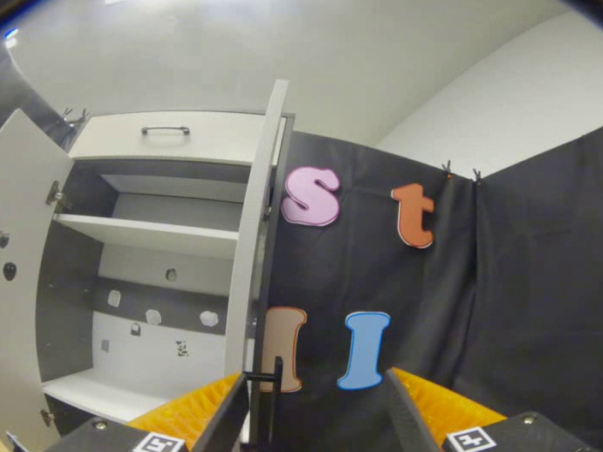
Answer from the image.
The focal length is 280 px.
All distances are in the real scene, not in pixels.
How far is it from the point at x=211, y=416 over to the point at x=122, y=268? Somewhere around 0.76 m.
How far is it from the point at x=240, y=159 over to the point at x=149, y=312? Somewhere around 0.55 m.
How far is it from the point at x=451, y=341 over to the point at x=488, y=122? Somewhere around 1.15 m.
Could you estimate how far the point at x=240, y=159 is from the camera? That's 0.51 m.
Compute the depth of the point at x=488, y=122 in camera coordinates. It's 1.04 m away.
